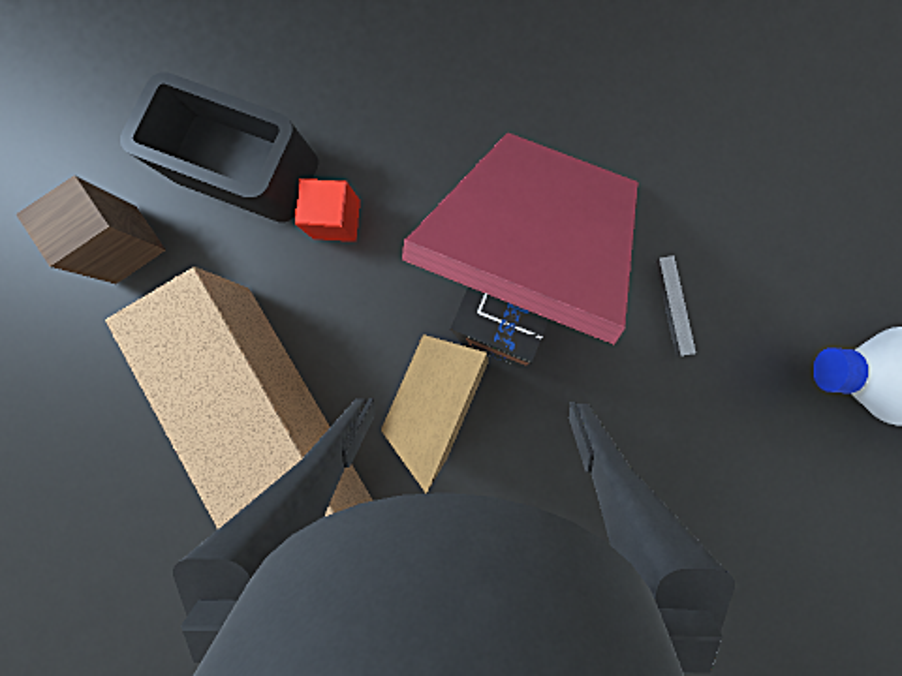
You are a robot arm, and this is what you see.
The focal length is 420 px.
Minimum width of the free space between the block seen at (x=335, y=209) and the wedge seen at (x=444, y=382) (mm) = 92
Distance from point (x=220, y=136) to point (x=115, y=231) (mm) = 107
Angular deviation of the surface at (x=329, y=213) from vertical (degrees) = 90
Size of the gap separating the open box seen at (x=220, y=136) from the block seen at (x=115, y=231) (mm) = 35
